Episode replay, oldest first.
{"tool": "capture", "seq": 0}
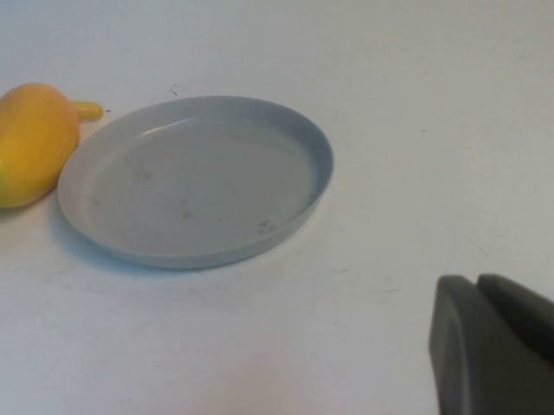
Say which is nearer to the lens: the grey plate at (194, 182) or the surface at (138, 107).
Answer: The grey plate at (194, 182) is in front.
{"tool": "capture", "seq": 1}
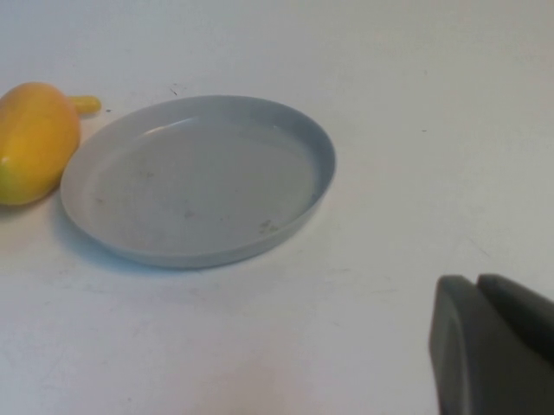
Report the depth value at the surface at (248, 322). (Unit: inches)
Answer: The surface at (248, 322) sits about 10.9 inches away.
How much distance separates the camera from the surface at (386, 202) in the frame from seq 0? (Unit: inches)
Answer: Maybe 13.7 inches.
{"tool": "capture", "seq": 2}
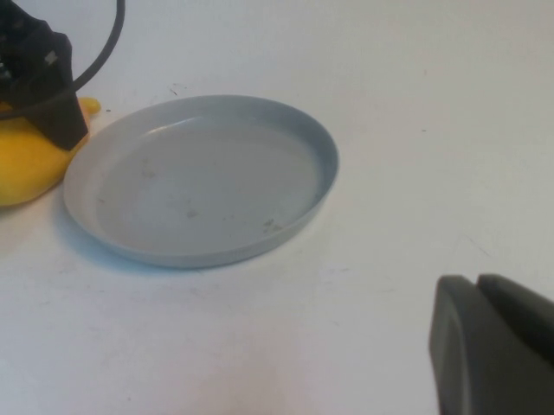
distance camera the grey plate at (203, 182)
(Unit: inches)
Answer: 14.3 inches or so.
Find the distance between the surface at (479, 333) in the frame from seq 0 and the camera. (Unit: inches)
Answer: About 3.5 inches.
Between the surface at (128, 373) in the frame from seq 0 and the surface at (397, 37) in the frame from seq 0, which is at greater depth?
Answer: It's the surface at (397, 37) in the frame from seq 0.
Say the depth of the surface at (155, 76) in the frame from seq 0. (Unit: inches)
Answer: The surface at (155, 76) in the frame from seq 0 sits about 19.3 inches away.
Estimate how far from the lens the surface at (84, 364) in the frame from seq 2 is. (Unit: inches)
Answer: About 10.2 inches from the camera.
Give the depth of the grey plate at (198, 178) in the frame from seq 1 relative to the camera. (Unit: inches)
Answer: Roughly 14.5 inches.
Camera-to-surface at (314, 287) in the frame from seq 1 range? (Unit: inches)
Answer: Close to 11.6 inches.
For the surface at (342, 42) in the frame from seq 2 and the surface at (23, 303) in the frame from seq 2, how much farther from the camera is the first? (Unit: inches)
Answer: I'd say 9.6 inches.
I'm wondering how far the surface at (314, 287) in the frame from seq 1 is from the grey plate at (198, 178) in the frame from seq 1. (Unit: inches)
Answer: Somewhere around 4.9 inches.
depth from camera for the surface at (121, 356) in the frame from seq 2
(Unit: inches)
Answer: Roughly 10.3 inches from the viewpoint.
